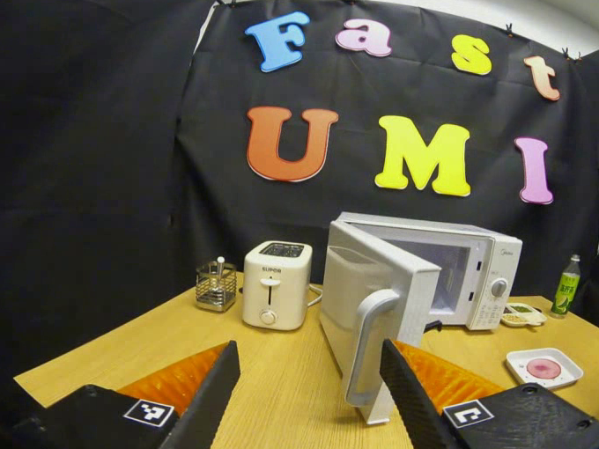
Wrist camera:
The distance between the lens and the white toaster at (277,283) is 48 centimetres.
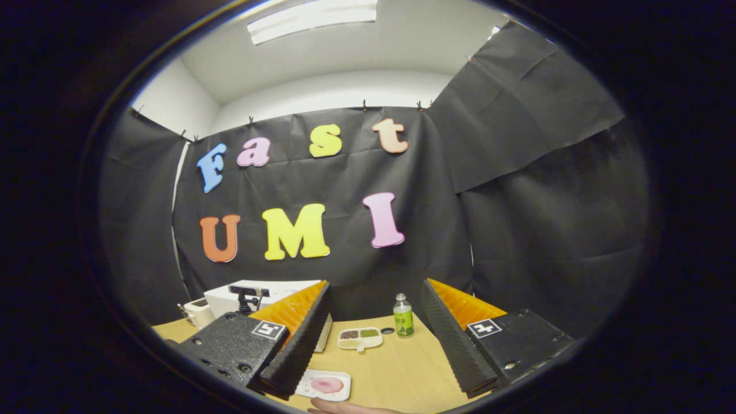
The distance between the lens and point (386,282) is 86 centimetres.
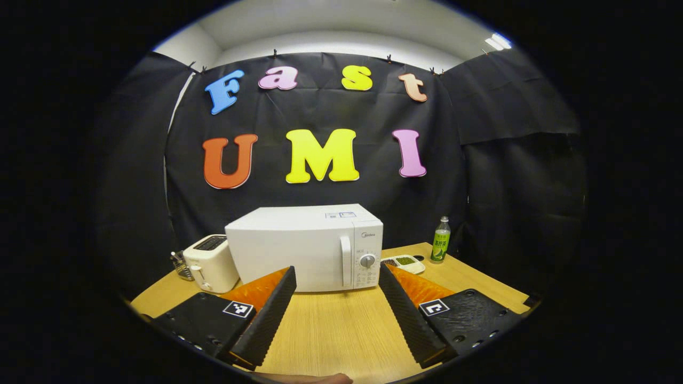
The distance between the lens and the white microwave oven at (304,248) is 37 centimetres.
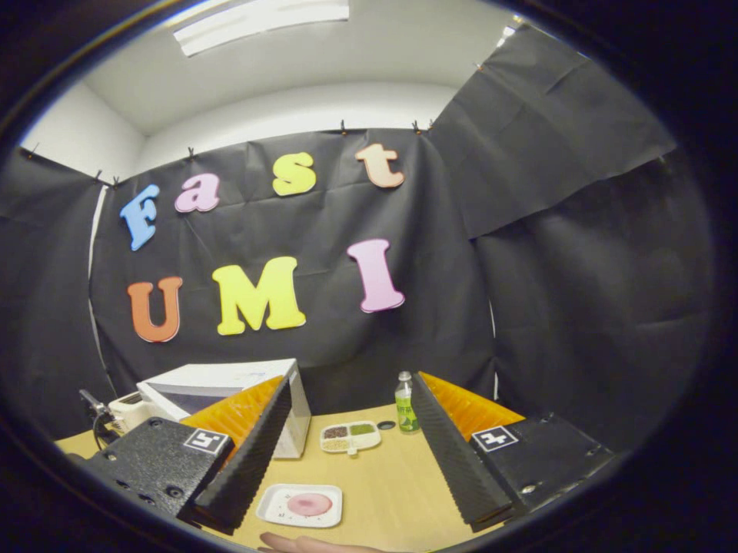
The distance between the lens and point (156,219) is 79 centimetres.
